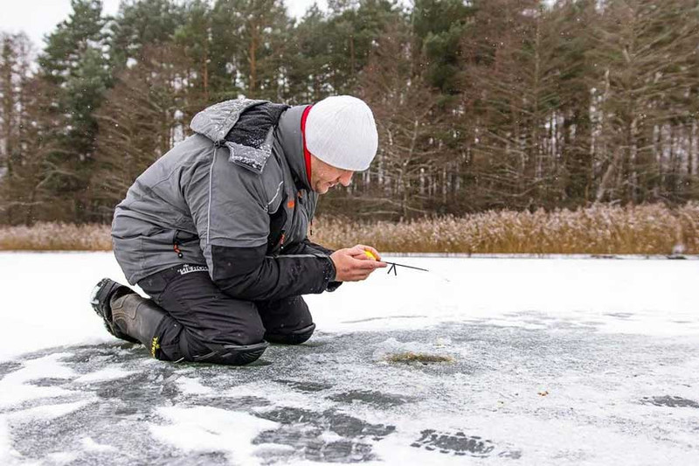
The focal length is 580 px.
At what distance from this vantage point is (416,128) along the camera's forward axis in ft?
53.1

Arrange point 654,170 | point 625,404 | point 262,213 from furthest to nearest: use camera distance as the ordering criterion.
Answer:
point 654,170, point 262,213, point 625,404

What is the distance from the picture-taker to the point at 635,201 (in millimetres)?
15742

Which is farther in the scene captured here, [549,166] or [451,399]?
[549,166]

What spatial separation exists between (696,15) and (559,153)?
191 inches

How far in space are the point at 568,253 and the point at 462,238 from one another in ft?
5.15

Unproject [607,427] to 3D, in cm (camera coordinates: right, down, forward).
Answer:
(60, 45, 134)

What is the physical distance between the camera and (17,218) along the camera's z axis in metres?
20.5

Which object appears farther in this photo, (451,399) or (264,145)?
(264,145)

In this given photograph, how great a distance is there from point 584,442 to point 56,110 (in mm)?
24477

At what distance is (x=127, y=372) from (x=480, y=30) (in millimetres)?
17753

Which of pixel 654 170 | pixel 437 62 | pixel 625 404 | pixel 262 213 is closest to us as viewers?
pixel 625 404

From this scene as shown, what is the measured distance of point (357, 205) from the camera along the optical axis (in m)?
17.2

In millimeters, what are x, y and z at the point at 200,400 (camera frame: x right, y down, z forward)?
(-399, 449, 1549)

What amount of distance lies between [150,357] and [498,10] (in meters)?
17.0

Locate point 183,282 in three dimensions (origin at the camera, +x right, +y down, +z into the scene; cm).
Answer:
(-59, 18, 206)

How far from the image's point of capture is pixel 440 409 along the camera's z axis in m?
1.48

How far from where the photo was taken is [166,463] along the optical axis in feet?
3.67

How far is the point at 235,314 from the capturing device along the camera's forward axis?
202cm

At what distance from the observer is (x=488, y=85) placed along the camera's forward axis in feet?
53.6

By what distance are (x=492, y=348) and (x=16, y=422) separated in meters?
1.63

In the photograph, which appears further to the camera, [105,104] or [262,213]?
[105,104]

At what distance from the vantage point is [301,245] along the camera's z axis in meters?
2.44
